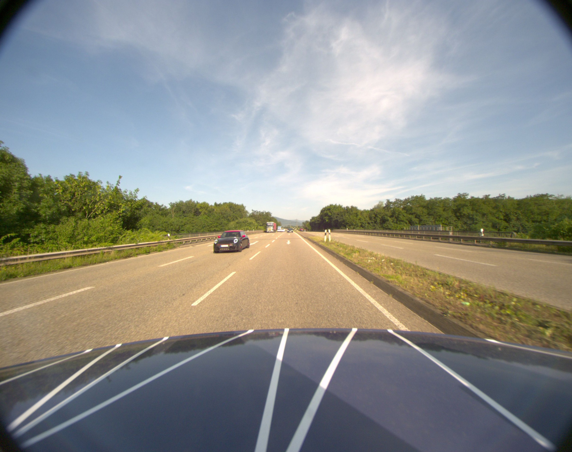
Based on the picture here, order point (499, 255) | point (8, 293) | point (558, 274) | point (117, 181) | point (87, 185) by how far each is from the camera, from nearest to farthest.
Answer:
point (8, 293) < point (558, 274) < point (499, 255) < point (87, 185) < point (117, 181)

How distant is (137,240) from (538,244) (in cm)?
2639

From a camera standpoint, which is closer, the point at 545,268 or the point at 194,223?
the point at 545,268

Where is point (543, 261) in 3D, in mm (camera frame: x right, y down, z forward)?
(12201, 1564, 9560)

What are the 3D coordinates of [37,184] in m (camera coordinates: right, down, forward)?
(-12.92, -2.27, 10.39)

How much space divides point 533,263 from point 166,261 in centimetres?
1727

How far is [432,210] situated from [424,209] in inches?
128

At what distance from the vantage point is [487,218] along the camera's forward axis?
223ft

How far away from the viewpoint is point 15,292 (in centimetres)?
598

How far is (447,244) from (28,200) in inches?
1127

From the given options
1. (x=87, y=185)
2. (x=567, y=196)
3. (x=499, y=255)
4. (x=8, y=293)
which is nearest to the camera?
(x=8, y=293)

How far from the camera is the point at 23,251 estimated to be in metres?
8.85

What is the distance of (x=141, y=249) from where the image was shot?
13.5m

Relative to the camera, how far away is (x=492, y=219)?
69.1 metres

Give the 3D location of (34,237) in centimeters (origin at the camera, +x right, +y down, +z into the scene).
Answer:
(-1196, 44, 950)

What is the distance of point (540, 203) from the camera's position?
6901 cm

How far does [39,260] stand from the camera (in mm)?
8139

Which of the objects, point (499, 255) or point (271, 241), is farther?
point (271, 241)

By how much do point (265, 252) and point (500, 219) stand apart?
91022mm

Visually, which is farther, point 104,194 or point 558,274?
point 104,194

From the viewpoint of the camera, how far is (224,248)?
1254cm

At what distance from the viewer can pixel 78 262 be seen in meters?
9.50

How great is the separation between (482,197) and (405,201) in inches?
896
